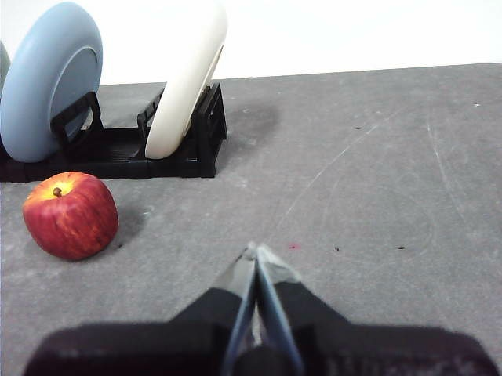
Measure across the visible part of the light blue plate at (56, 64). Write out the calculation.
Actual span ≈ 17.3 cm
Opposite edges: (4, 147), (91, 19)
Span in pixels = sqrt((91 - 4)^2 + (147 - 19)^2) = 155 px
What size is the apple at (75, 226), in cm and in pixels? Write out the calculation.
Actual span ≈ 7.7 cm
Opposite edges: (55, 176), (87, 256)
Span in pixels = sqrt((87 - 55)^2 + (256 - 176)^2) = 86 px
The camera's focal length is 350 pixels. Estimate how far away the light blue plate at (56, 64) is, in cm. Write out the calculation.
Depth = focal length * actual span / span in pixels = 350 * 17.3 / 155 = 39.1 cm
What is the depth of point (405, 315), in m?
0.246
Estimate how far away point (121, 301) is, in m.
0.275
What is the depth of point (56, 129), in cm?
41.0
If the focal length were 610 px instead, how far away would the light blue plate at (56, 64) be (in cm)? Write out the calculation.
Depth = focal length * actual span / span in pixels = 610 * 17.3 / 155 = 68.1 cm
